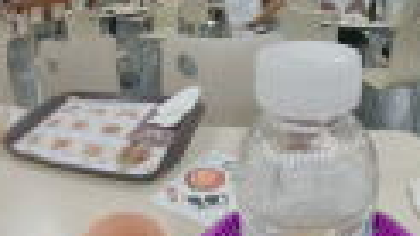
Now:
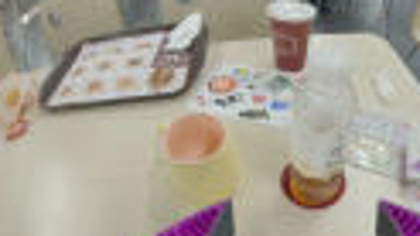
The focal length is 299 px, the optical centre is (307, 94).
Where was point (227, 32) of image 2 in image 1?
[233, 117]
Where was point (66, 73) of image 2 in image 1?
[42, 121]
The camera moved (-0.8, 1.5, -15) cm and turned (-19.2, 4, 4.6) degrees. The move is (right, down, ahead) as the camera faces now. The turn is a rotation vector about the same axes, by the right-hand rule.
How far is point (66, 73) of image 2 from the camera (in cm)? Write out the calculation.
Match in image 1: (42, 121)
Lens distortion: too large to triangulate
Depth by eye ≈ 56.8 cm
